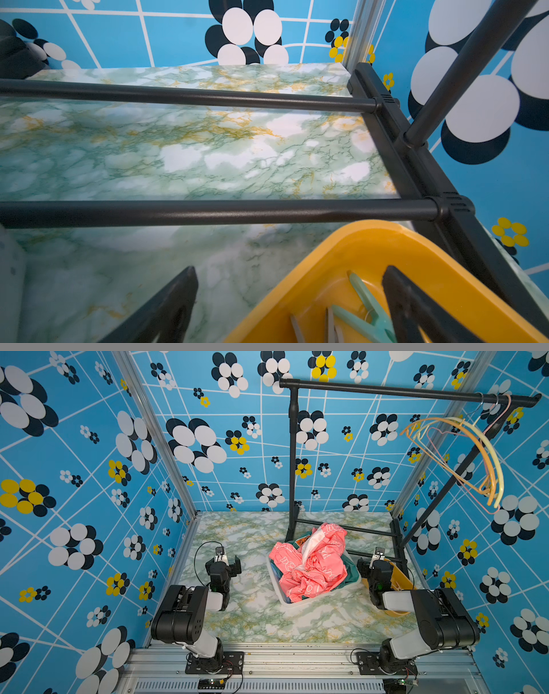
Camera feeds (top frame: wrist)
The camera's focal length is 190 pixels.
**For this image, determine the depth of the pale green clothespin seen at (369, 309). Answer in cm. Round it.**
14 centimeters

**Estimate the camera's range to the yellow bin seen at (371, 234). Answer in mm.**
127 millimeters

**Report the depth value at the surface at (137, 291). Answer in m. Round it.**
0.14 meters

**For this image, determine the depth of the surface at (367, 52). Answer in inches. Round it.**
17 inches

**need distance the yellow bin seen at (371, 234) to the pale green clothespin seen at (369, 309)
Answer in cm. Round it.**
6 centimeters

